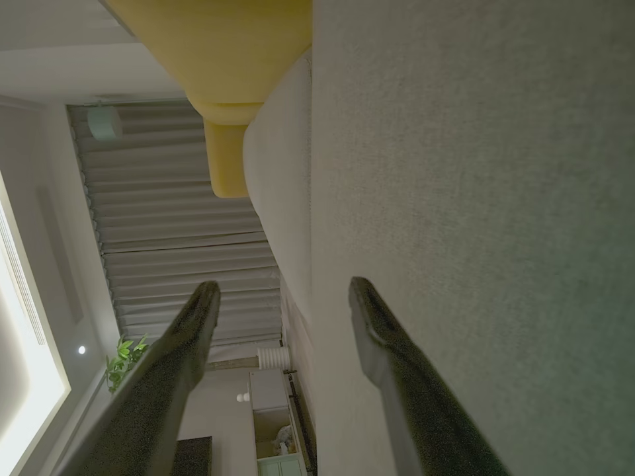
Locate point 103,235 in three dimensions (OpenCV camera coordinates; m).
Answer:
(-2.385, -0.042, 3.412)

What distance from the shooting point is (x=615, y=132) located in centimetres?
8.9

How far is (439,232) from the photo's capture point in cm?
15.4

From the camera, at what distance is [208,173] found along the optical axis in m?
3.53

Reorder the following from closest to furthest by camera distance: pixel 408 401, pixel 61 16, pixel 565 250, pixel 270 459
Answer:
1. pixel 408 401
2. pixel 565 250
3. pixel 61 16
4. pixel 270 459

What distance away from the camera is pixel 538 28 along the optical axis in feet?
0.34

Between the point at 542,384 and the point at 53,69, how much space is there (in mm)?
2520

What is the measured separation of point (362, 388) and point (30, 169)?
3714 millimetres

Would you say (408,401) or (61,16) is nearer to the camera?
(408,401)

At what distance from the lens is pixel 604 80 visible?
90 mm

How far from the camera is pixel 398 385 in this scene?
72 millimetres

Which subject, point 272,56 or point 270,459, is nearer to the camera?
point 272,56

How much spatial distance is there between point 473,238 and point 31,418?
3726 mm

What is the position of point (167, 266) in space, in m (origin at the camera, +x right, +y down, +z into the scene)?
(-1.759, 0.326, 3.645)

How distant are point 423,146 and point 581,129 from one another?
0.07 meters

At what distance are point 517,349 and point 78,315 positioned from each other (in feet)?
13.84

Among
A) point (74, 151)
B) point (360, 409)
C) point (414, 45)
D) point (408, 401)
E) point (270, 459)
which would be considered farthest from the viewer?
point (74, 151)

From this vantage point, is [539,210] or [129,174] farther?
[129,174]

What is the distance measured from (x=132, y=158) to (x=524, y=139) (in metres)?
3.85

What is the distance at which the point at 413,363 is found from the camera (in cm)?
7.6

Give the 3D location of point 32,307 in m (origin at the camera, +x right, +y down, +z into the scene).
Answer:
(-2.465, 0.594, 2.498)

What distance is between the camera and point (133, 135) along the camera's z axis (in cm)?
325.3

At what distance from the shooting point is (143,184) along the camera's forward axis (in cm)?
338.4
